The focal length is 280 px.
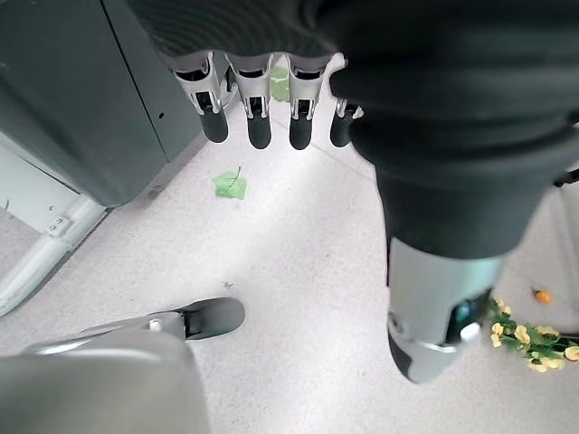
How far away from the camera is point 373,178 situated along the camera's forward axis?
72.2 centimetres

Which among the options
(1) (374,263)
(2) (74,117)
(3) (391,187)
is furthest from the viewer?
(1) (374,263)

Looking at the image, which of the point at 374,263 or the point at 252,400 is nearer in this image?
the point at 252,400

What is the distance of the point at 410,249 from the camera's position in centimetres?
7.0

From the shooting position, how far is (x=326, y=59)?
0.373 feet

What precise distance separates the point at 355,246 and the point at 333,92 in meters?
0.605

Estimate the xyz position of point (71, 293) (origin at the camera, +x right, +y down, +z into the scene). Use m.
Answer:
(-0.422, 0.114, 0.535)

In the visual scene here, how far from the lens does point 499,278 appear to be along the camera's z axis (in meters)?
0.699

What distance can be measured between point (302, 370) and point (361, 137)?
1.892ft

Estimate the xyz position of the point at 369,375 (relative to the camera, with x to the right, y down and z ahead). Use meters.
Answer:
(0.150, 0.291, 0.578)

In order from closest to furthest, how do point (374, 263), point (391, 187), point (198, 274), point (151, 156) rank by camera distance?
point (391, 187), point (151, 156), point (198, 274), point (374, 263)

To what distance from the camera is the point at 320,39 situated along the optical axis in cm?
6.8

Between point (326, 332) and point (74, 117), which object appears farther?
point (326, 332)

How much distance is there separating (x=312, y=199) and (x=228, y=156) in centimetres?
22.4

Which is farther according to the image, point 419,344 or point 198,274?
point 198,274

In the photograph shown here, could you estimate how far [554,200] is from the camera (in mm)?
803

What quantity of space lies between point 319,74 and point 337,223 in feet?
1.769

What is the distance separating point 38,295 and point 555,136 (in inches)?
28.31

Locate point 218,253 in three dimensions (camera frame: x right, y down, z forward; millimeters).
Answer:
(-165, 44, 602)

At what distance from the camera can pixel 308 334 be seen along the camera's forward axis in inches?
22.92

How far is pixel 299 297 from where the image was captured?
60.2cm

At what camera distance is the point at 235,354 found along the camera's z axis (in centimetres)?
55.2
